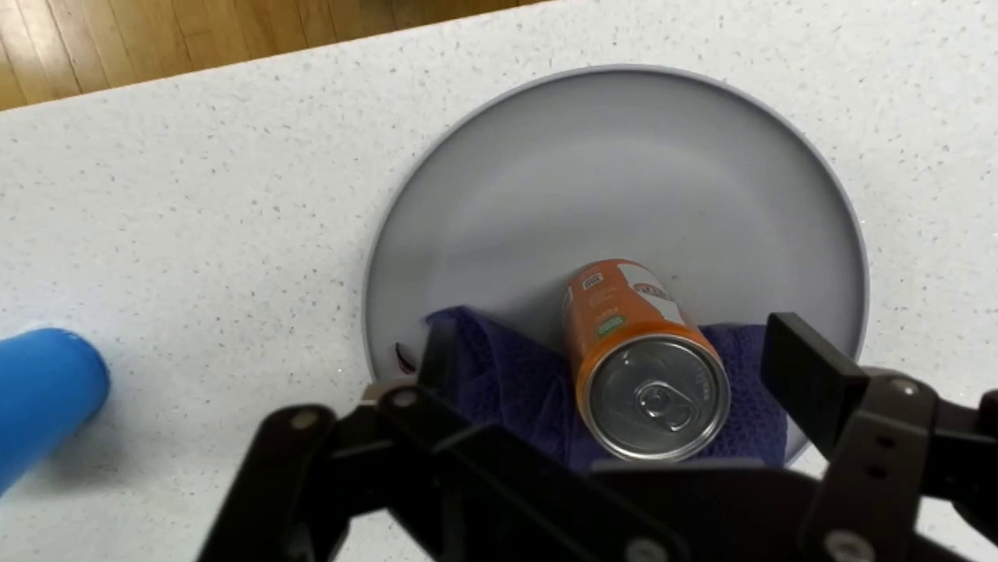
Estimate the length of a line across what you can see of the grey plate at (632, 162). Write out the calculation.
Actual span: about 23.3 cm
Edge pixels: (382, 227), (849, 205)
Span in pixels = sqrt((849 - 382)^2 + (227 - 205)^2) = 468 px
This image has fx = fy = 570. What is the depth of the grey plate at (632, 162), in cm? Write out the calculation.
Distance from the camera = focal length * actual span / span in pixels = 570 * 23.3 / 468 = 28.4 cm
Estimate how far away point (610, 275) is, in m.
0.275
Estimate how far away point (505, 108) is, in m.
0.275
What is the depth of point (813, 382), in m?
0.135
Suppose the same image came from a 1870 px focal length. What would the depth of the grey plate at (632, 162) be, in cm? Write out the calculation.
Distance from the camera = focal length * actual span / span in pixels = 1870 * 23.3 / 468 = 93.1 cm
